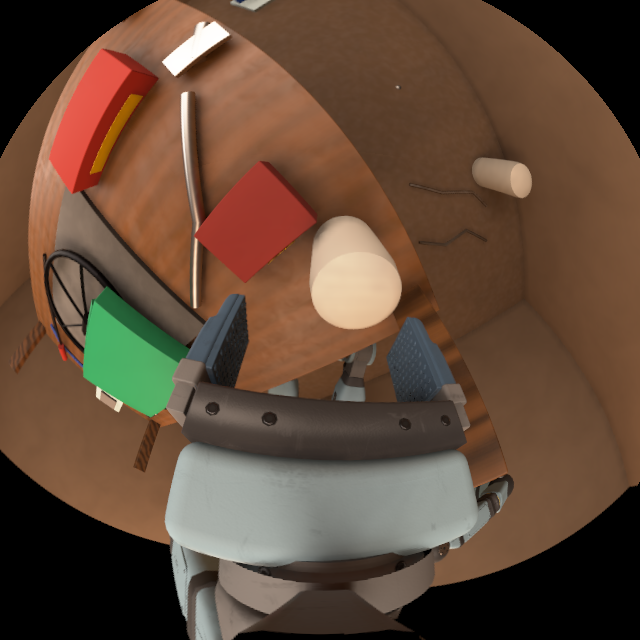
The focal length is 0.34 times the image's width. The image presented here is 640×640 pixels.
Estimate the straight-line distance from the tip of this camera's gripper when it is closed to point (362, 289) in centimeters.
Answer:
6.7

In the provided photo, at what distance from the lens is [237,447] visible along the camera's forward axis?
0.049 m

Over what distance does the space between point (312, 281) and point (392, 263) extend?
7.3 centimetres

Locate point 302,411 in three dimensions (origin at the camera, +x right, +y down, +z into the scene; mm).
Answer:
(-5, 28, 61)

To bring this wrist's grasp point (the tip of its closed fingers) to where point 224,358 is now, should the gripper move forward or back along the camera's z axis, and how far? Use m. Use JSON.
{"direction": "back", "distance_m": 0.044}

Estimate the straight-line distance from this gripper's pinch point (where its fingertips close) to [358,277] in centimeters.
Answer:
6.5

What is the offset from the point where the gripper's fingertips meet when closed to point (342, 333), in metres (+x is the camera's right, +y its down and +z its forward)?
(0.039, 0.019, 0.271)

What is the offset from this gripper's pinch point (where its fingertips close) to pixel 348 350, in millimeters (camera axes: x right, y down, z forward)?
(55, 56, 301)

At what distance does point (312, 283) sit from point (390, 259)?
74mm

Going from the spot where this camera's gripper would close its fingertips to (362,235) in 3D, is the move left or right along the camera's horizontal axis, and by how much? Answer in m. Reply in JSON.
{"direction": "right", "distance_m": 0.039}

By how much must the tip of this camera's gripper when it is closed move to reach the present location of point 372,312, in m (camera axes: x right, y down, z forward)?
(0.046, -0.013, 0.064)

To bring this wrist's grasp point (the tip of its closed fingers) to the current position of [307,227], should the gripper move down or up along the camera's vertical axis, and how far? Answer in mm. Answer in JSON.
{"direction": "up", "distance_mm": 114}

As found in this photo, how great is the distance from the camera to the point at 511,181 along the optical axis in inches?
21.20

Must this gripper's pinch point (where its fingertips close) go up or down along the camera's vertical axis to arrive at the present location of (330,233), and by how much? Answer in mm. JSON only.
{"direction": "up", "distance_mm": 99}

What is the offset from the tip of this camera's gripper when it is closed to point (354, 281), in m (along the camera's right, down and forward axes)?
(0.026, -0.038, 0.043)

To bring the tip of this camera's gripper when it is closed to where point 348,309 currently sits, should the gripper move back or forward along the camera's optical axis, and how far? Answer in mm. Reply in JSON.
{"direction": "forward", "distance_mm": 62}

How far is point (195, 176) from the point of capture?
0.207 m

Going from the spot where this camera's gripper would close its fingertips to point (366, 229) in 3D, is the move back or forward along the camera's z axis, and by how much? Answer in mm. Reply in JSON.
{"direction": "forward", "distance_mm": 96}

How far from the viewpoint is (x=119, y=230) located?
0.250 meters

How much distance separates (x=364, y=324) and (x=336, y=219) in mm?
145
